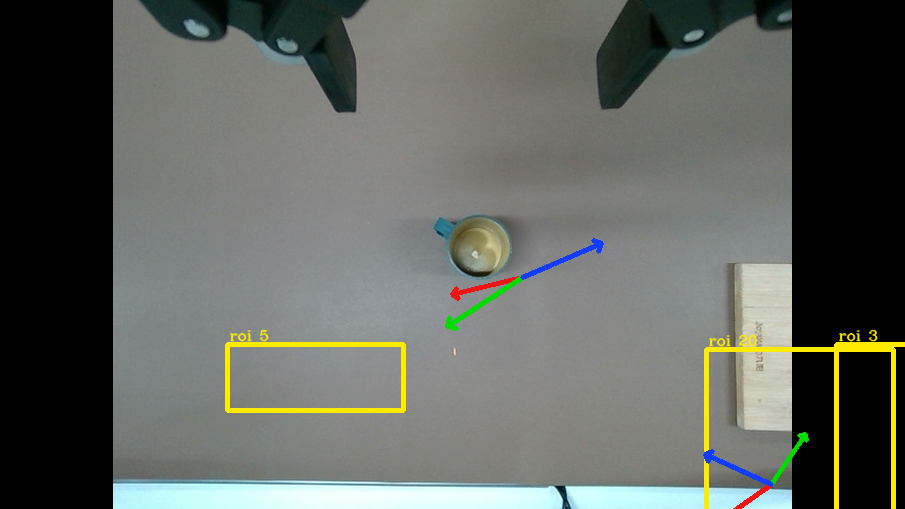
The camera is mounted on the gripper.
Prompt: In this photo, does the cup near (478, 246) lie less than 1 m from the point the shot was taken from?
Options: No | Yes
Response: Yes

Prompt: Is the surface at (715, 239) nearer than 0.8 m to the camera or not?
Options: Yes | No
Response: Yes

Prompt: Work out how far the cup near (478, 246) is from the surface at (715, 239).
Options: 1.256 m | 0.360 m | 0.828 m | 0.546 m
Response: 0.360 m

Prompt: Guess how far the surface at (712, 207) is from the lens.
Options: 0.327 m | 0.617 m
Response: 0.617 m

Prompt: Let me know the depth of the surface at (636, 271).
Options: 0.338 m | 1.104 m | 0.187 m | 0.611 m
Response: 0.611 m

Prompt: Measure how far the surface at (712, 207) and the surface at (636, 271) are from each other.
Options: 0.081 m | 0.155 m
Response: 0.155 m

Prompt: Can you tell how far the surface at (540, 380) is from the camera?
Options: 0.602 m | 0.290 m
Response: 0.602 m

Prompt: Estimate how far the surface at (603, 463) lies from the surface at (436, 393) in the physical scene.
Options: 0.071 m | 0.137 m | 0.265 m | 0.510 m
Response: 0.265 m

